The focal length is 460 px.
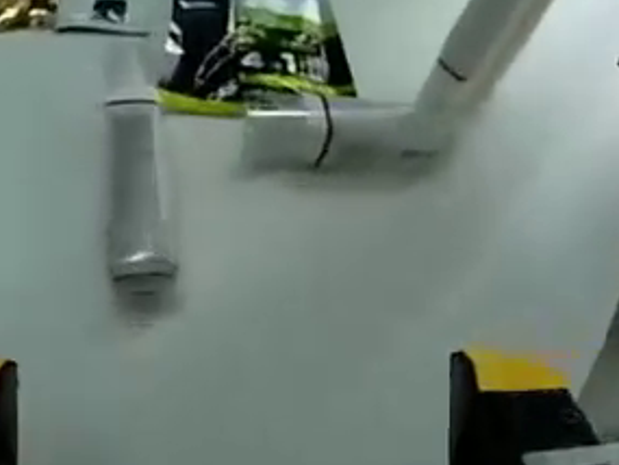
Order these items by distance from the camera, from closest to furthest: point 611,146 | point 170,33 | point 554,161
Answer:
point 170,33 → point 554,161 → point 611,146

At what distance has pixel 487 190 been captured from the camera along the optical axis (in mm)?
272

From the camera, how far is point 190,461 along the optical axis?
157mm

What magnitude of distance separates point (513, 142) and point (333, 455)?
0.787 ft

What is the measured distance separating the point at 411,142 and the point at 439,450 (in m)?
0.155

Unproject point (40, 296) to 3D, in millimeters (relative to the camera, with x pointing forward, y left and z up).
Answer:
(165, 108, -30)

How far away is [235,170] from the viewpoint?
22.4cm

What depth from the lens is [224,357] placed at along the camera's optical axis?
18.0 cm

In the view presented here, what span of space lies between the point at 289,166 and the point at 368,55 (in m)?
0.120

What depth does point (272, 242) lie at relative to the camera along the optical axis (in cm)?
21.2

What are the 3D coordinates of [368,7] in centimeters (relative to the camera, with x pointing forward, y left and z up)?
(33.4, -5.2, 17.5)

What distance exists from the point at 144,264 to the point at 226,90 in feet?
0.405

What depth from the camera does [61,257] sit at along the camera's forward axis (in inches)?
6.91

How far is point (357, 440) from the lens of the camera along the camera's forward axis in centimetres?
18.0

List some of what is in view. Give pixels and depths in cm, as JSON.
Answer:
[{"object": "silver bottle", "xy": [137, 183], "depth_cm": 17.2}, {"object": "tall white tube", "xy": [491, 24], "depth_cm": 22.9}, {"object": "dark green packet", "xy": [257, 42], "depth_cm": 26.8}, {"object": "short white tube", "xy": [294, 142], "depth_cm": 22.3}]

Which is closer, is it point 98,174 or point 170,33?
point 98,174

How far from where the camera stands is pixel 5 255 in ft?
0.546

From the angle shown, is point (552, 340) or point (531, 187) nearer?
point (552, 340)
